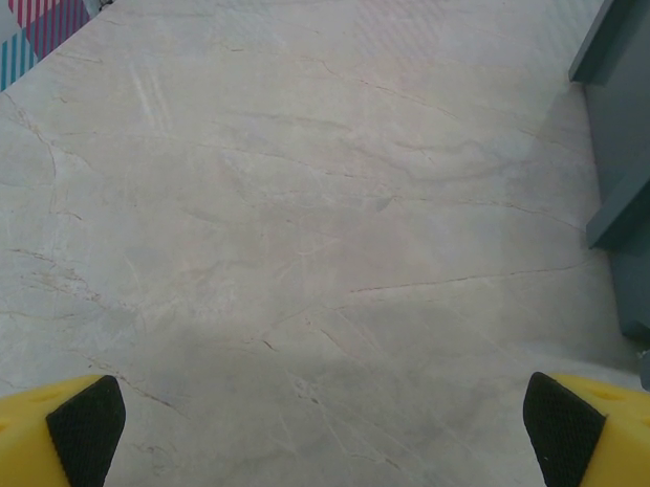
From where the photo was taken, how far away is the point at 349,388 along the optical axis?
5.81 inches

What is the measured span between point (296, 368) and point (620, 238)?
140 millimetres

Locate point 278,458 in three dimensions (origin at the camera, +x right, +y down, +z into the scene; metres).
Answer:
(-0.015, 0.070, 0.134)

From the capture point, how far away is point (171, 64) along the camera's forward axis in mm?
283

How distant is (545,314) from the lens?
165 millimetres

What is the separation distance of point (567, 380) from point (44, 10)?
0.482 meters

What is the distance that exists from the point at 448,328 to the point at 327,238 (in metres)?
0.065

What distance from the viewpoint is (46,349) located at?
15.6 cm

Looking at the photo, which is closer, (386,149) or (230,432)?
(230,432)

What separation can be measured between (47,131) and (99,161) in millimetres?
49

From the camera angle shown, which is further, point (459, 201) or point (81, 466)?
point (459, 201)

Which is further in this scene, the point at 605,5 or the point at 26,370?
the point at 605,5

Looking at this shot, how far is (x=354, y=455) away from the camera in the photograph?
13.4 cm

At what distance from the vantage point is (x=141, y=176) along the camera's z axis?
0.214m

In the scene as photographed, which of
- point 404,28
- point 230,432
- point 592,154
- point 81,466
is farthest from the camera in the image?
point 404,28

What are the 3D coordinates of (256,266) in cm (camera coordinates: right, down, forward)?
(-3.0, 1.0, 18.0)

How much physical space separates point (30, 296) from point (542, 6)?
16.12 inches

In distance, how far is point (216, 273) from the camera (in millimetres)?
177

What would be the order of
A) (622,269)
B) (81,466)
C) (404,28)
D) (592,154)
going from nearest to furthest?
(81,466), (622,269), (592,154), (404,28)

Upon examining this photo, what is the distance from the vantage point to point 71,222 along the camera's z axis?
0.195 metres

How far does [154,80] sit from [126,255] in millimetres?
146

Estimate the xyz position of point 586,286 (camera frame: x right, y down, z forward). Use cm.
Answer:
(11.0, 1.8, 17.4)

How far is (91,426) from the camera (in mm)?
81
